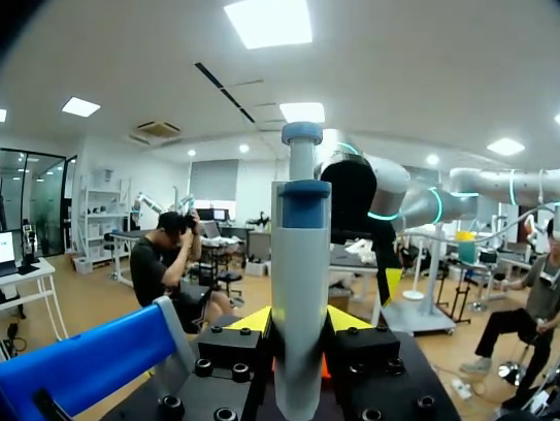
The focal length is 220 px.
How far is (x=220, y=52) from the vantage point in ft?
5.36

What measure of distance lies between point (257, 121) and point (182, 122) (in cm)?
131.8

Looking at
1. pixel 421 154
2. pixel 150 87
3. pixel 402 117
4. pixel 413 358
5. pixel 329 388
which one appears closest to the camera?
pixel 329 388

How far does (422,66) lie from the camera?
143.7cm

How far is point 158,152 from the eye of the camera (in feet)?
15.52

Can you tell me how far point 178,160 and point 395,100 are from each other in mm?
5488

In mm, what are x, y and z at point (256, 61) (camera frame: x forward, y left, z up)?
(1821, 266, 1498)

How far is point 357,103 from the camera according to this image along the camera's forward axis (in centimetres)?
254.1

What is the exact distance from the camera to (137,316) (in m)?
0.20

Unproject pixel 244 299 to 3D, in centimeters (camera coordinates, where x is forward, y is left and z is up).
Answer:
(267.5, 47.3, -115.7)

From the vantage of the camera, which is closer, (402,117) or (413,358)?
(413,358)

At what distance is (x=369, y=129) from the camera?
332.9 centimetres

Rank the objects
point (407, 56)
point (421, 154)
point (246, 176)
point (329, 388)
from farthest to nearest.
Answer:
1. point (246, 176)
2. point (421, 154)
3. point (407, 56)
4. point (329, 388)

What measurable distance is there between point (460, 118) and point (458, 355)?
2928 mm

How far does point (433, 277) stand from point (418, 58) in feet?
7.43

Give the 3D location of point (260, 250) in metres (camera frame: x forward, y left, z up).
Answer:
(4.016, 0.367, -0.734)

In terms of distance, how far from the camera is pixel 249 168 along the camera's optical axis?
5.61 meters

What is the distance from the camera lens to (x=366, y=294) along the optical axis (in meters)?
2.92

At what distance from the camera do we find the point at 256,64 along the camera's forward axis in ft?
6.16

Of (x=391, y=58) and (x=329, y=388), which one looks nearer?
(x=329, y=388)

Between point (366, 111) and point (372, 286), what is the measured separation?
279.0 centimetres

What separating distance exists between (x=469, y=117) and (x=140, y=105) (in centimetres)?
460.8

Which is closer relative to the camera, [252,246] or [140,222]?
[252,246]
